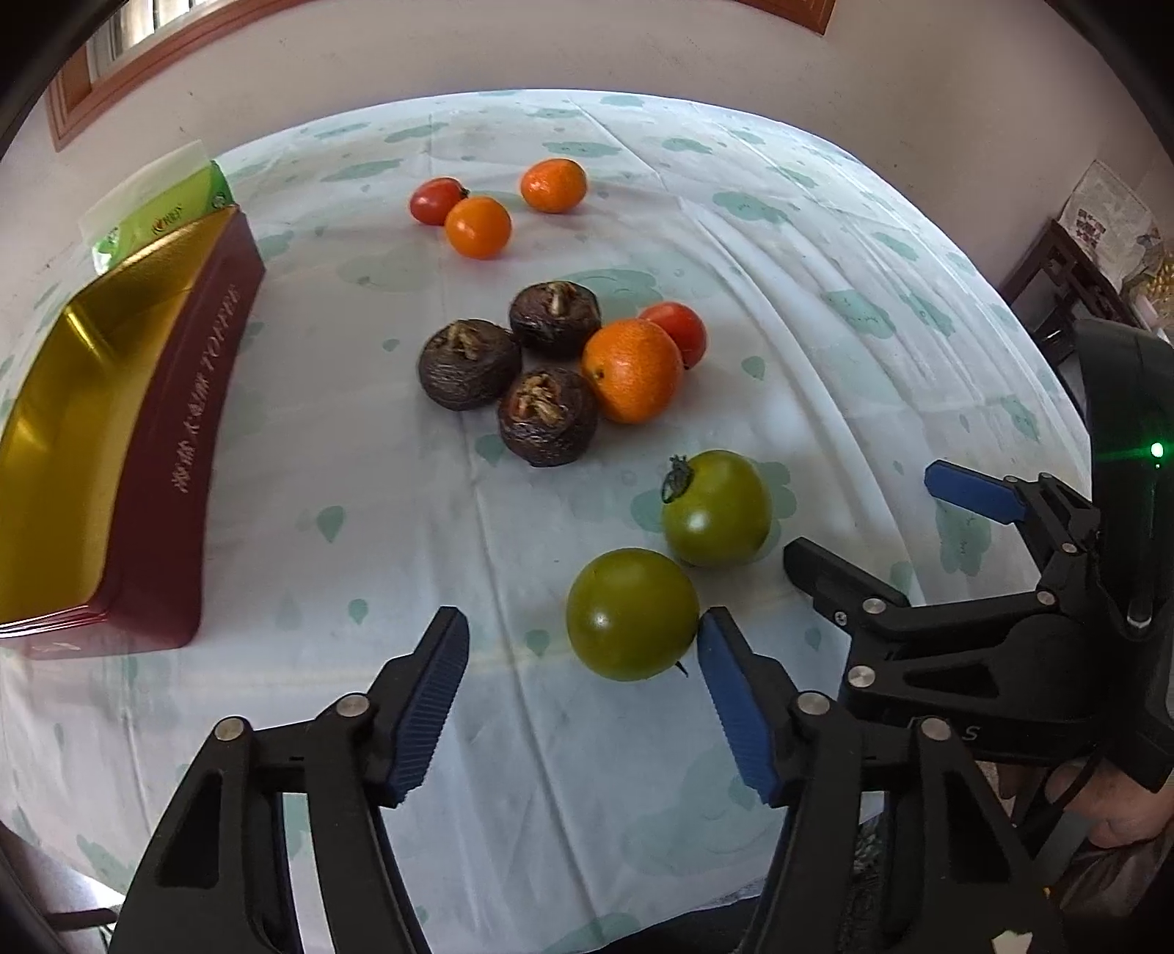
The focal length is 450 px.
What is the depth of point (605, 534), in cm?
15.1
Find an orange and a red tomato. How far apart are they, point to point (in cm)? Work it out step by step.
Orange: pixel (633, 369), depth ≈ 14.6 cm
Red tomato: pixel (679, 319), depth ≈ 16.8 cm
Offset across the image ≈ 3.6 cm
Depth offset = 16.8 - 14.6 = 2.2 cm
Total distance = √(offset across the image² + depth offset²) = √(3.6² + 2.2²) = 4.2 cm
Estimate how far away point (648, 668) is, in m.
0.115
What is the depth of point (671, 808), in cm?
11.3
